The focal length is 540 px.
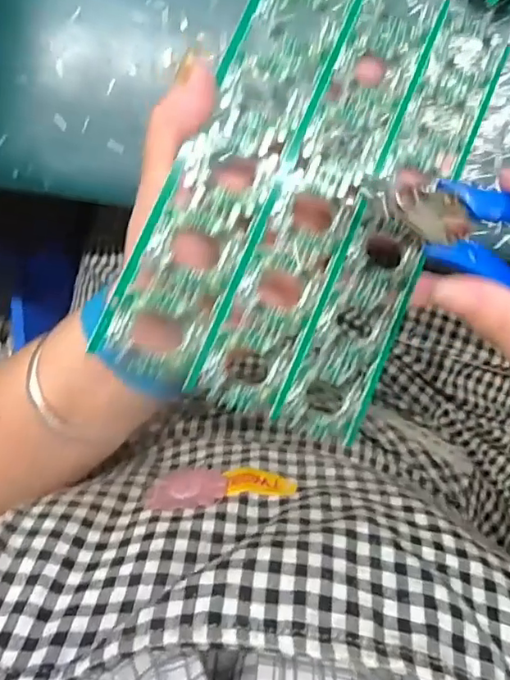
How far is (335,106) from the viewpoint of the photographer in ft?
0.693

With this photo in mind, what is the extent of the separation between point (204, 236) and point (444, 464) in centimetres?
26.9

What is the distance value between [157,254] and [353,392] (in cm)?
10.5

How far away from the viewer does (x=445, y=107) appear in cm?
22.9

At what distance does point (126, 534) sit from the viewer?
9.91 inches

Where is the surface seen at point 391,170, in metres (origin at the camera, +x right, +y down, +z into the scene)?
(0.061, -0.077, 0.225)

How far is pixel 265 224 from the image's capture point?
0.209 metres

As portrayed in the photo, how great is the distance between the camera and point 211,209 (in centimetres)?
20.0

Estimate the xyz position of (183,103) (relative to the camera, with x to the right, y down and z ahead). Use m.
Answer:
(-0.025, -0.086, 0.181)

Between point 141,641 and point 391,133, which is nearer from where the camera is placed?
point 141,641

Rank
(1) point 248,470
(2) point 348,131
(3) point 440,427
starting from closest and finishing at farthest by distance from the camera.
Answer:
(2) point 348,131, (1) point 248,470, (3) point 440,427

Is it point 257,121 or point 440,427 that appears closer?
point 257,121

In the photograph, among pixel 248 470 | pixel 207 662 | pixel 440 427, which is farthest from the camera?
pixel 440 427

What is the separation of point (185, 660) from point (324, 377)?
4.30 inches

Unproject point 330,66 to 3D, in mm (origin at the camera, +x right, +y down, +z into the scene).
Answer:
(32, -115, 206)

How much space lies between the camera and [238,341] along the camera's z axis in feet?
0.704

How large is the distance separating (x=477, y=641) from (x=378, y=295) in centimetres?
13.2

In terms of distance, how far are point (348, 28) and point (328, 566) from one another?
0.711ft

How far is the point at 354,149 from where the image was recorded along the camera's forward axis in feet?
0.712

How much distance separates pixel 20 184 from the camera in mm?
325

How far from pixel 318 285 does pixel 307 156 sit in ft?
0.177

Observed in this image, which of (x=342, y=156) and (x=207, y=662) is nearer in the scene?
(x=207, y=662)

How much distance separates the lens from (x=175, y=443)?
327 millimetres
